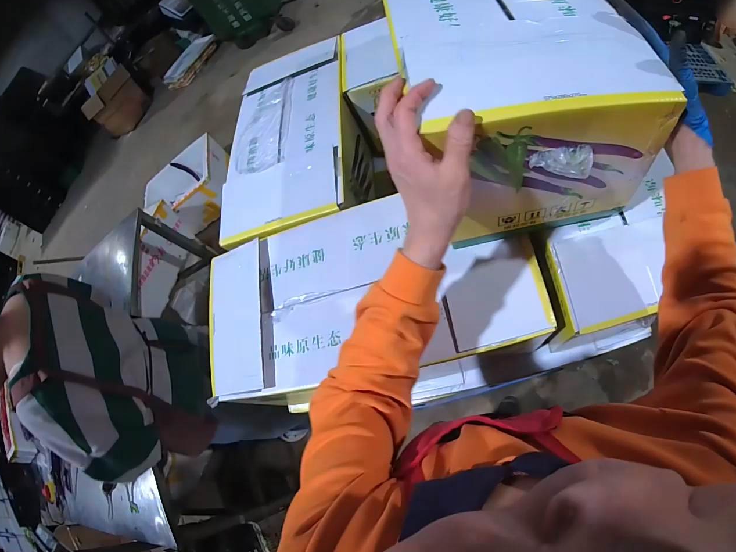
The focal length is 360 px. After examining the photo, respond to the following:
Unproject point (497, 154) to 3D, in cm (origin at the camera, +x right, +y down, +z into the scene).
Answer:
(11.9, -11.6, 30.8)

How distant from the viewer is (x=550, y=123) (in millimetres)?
264

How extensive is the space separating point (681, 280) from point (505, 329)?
245 millimetres

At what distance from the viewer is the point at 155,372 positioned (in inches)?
29.63

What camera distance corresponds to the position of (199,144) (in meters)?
2.017

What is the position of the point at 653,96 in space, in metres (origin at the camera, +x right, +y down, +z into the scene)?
(0.250, -0.170, 0.217)

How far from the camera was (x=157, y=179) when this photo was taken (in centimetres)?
206.8

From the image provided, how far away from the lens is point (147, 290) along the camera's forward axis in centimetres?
141.4

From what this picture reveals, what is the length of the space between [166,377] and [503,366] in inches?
31.46

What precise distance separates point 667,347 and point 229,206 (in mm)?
787

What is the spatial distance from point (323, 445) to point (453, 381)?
0.482 meters

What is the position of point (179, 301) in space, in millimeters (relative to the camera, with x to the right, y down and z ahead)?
(-1044, 135, 1766)

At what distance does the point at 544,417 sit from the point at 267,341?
435 millimetres

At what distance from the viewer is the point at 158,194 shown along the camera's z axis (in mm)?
2159

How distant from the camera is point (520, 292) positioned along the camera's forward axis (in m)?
0.465

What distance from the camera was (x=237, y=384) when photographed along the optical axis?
55.9 centimetres

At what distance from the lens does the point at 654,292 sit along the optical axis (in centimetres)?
39.7
